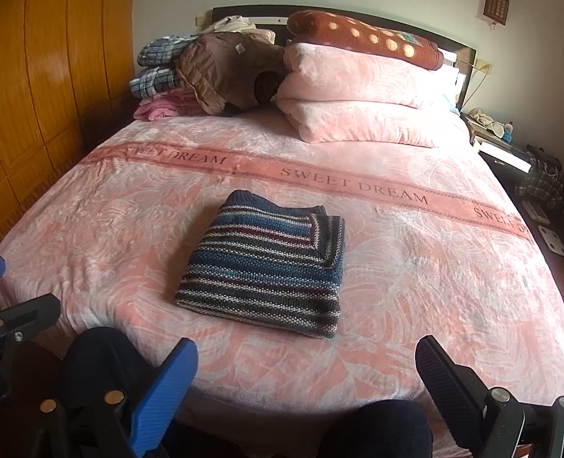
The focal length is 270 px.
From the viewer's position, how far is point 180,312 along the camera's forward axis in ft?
1.357

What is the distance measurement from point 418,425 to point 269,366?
22.5cm

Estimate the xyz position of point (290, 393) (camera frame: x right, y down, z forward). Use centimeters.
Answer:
(0.8, 22.8, 33.1)

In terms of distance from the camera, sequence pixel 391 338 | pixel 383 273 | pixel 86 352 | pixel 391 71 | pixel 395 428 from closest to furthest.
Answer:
1. pixel 395 428
2. pixel 86 352
3. pixel 391 338
4. pixel 383 273
5. pixel 391 71

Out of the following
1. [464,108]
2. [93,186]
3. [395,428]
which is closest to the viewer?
[395,428]

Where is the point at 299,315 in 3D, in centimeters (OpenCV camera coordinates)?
(2.5, 12.5, 38.1)

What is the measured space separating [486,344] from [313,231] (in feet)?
1.332

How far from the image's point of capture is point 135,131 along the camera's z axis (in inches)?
40.00

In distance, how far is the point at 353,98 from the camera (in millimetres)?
849

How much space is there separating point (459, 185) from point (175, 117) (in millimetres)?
1181

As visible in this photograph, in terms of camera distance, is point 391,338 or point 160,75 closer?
point 391,338

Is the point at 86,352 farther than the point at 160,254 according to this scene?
No

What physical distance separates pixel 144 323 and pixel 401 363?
41.5 cm

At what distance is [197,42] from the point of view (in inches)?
35.98

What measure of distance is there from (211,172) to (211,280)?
40.7 centimetres

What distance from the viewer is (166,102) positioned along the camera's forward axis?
1100 millimetres

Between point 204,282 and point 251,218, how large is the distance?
152 mm

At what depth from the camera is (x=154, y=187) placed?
0.684 meters

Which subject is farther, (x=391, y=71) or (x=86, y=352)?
(x=391, y=71)

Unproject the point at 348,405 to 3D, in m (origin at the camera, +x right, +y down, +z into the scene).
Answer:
(0.091, 0.250, 0.319)

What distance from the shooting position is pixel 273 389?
1.096 feet

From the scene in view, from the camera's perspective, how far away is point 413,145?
997mm

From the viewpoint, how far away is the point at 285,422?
34.9 cm
